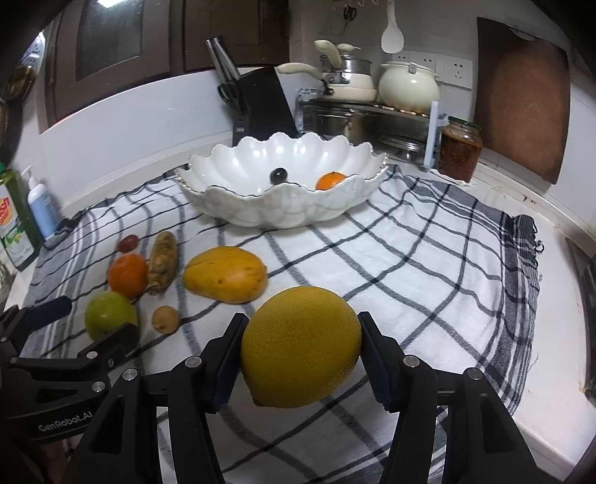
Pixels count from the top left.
1. Checking: how far is point (116,337) from my camera right now?
9.9 cm
2. What's the distance from my viewpoint to point (426,215)?
28.6 cm
3. What's the distance from my viewpoint to point (405,228)?
26.3 cm
4. Tell me whether point (168,323) is closer to the camera than point (299,242).
yep
